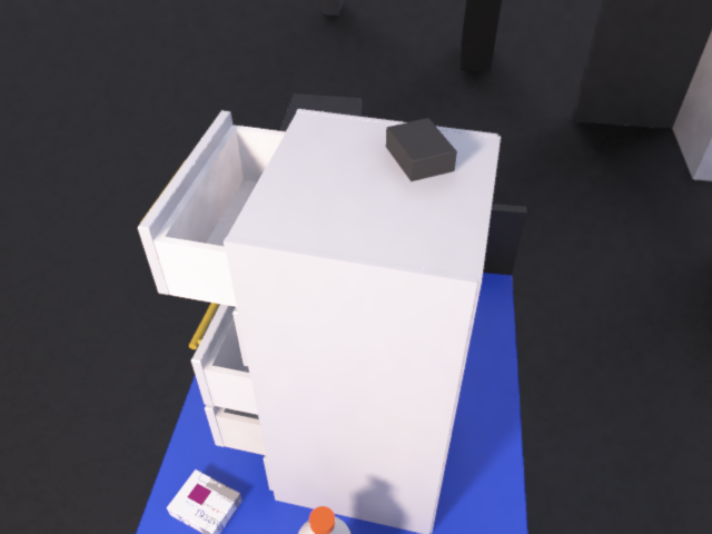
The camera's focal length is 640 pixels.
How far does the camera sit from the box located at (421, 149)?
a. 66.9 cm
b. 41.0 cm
a
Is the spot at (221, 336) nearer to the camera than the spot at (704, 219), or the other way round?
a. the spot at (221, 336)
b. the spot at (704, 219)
a
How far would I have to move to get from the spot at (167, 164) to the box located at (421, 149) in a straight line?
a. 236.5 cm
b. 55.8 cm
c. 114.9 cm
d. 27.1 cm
a
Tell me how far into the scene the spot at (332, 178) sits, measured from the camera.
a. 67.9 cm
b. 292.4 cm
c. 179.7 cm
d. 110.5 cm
a
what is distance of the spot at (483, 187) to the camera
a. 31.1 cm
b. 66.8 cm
b
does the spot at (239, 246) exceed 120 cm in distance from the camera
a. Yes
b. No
b
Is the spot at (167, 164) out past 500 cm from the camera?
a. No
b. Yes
a
